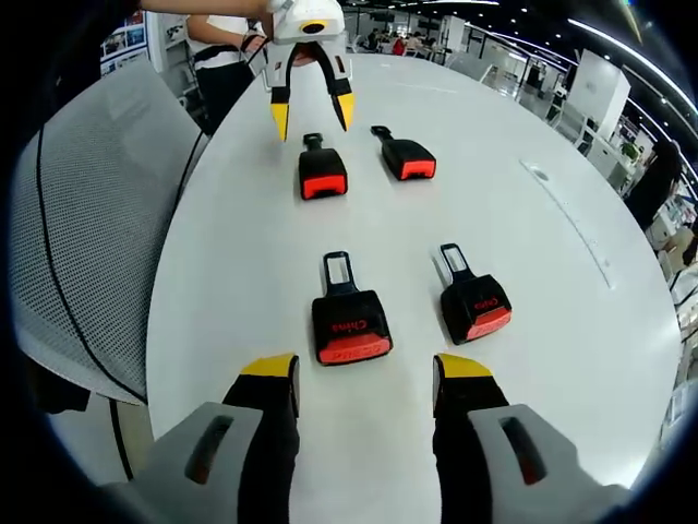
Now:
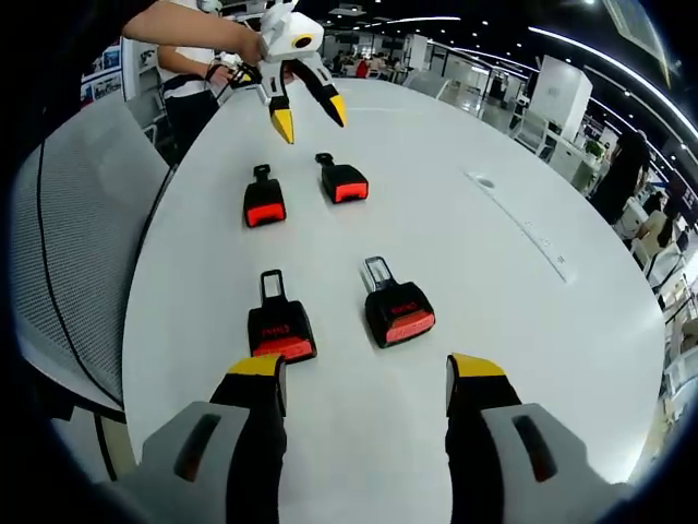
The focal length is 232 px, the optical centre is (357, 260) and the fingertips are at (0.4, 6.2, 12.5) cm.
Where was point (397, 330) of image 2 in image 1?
[478, 327]
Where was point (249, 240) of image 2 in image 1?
[304, 215]
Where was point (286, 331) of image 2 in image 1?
[362, 327]
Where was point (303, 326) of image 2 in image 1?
[381, 322]
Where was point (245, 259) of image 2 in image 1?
[302, 236]
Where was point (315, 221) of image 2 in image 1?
[379, 197]
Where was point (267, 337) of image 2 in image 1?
[339, 334]
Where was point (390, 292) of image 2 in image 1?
[471, 285]
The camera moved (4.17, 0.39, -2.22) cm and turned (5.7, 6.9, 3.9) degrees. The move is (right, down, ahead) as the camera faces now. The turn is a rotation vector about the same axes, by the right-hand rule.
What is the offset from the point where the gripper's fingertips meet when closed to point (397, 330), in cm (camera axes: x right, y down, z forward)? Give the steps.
In image 1: (478, 327)
Lens distortion: too large to triangulate
Estimated depth ≈ 17.2 cm
Right of the camera ≈ 3.1 cm
Down from the camera ≈ 5.4 cm
Offset = (right, down, depth) - fingertips = (3.1, 5.4, 17.2) - (0.4, 6.2, 12.5) = (2.7, -0.8, 4.7) cm
Between the fingers? no
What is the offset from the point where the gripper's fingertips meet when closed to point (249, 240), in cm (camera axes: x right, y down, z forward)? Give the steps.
In image 1: (304, 215)
Lens distortion: too large to triangulate
Estimated depth ≈ 24.7 cm
Right of the camera ≈ -12.5 cm
Down from the camera ≈ -2.3 cm
Offset = (right, down, depth) - fingertips = (-12.5, -2.3, 24.7) - (0.4, 6.2, 12.5) = (-12.9, -8.5, 12.2) cm
Between the fingers? no
